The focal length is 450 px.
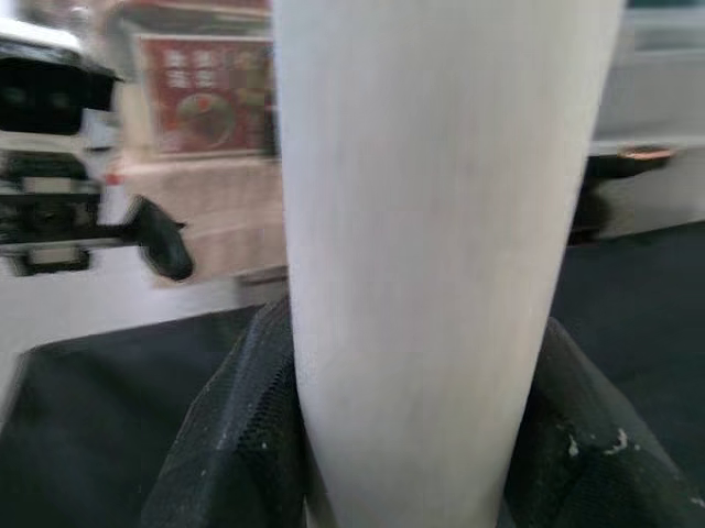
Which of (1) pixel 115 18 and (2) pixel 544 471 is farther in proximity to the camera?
(1) pixel 115 18

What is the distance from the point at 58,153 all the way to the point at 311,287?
24.5 centimetres

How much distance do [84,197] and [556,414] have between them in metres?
0.258

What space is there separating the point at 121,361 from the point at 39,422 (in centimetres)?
6.5

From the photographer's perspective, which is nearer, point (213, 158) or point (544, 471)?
point (544, 471)

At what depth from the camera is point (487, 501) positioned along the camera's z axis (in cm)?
6.6

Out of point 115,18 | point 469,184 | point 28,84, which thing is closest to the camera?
point 469,184

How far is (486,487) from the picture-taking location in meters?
0.064

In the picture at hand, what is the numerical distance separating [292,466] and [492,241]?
0.040 meters

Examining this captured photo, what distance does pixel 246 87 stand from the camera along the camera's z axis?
637mm

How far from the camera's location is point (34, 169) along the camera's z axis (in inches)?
9.08

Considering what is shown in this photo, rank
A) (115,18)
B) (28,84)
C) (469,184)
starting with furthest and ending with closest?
(115,18) > (28,84) > (469,184)

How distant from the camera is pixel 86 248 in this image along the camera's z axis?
10.16 inches

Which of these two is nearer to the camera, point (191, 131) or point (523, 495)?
point (523, 495)

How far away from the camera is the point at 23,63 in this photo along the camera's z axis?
22.6cm

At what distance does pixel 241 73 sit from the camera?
62.6cm

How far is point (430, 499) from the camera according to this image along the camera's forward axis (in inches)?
2.45

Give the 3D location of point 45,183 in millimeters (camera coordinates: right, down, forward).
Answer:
(-161, -40, 232)

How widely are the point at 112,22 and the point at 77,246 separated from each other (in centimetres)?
45.3

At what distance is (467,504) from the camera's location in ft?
0.209

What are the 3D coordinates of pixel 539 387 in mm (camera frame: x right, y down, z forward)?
(26, 18, 62)

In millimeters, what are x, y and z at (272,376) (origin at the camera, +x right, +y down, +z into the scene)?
(-11, 16, 62)

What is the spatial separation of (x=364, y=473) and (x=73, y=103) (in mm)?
255
